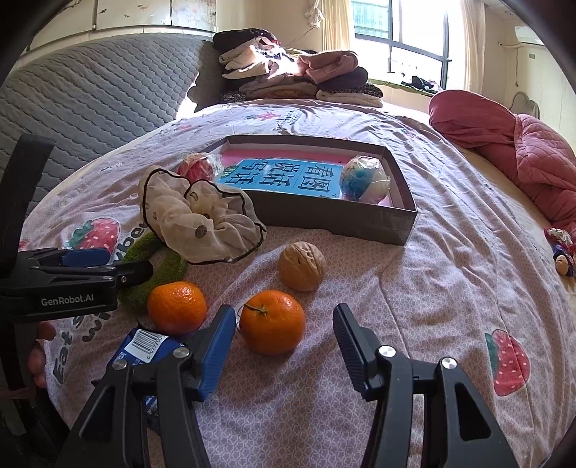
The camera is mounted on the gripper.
[request] how far away is pixel (300, 381) from pixel (415, 408)
Answer in mm. Tell me briefly.
[reply] Between pixel (415, 408) and pixel (300, 381), the distance is 73 mm.
[request] Please give distance of pixel (269, 102) from pixel (326, 86). Answer in mm. Tell me briefly.
[reply] Taking depth into account, pixel (269, 102) and pixel (326, 86) are 424 mm apart.
[request] Distance from camera to pixel (326, 86): does it exceed 640 mm? Reply YES or NO.
[reply] YES
[request] Between pixel (469, 323) and pixel (410, 183), how far is it in mm? Tell me briefly.
[reply] Taking depth into account, pixel (410, 183) and pixel (469, 323) are 239 mm apart.
[request] Pixel (269, 102) vs pixel (415, 408), which is nearer the lens? Tell me briefly.
[reply] Of pixel (269, 102) and pixel (415, 408), the one in front from the camera's view is pixel (415, 408).
[request] Pixel (368, 337) and pixel (469, 323): which is further from the camera? Tell me briefly.
[reply] Of pixel (368, 337) and pixel (469, 323), the one with the larger depth is pixel (469, 323).
